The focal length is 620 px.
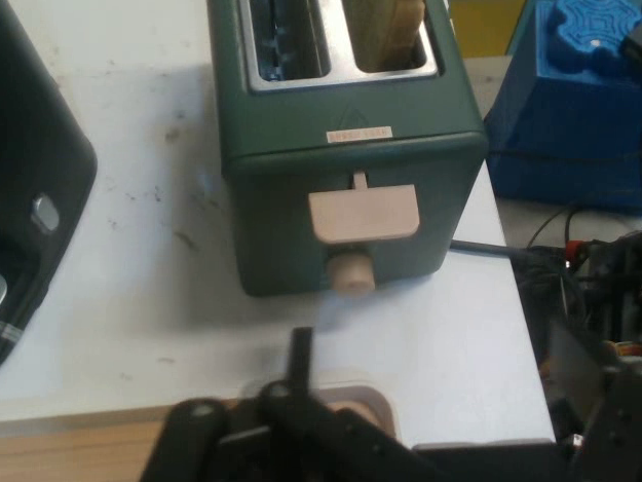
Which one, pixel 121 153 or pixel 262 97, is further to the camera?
pixel 121 153

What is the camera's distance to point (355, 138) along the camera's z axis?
285 mm

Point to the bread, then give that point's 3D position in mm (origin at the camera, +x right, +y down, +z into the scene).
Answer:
(386,25), at (34, -110, 319)

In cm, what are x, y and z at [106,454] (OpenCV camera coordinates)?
(-12.5, 12.5, 36.5)

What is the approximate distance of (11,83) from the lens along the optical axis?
0.339 m

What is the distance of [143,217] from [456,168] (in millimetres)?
234

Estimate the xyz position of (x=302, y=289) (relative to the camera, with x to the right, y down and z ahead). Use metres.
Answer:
(-0.012, 0.032, 0.406)

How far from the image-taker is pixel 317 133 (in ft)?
0.938

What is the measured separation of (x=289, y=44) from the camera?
42.2 cm

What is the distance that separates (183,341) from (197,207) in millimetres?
100

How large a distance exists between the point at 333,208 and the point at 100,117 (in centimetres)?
27.1

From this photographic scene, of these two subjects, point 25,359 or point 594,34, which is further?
point 594,34

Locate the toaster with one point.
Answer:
(298, 189)

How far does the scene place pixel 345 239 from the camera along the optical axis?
28.1 cm

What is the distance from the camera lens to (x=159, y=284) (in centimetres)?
41.5

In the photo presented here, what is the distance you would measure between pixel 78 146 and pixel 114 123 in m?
0.061

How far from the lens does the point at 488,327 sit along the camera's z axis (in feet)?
1.348

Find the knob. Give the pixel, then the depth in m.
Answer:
(350, 270), 0.353 m

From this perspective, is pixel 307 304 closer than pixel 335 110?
No

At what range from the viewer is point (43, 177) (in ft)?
1.254
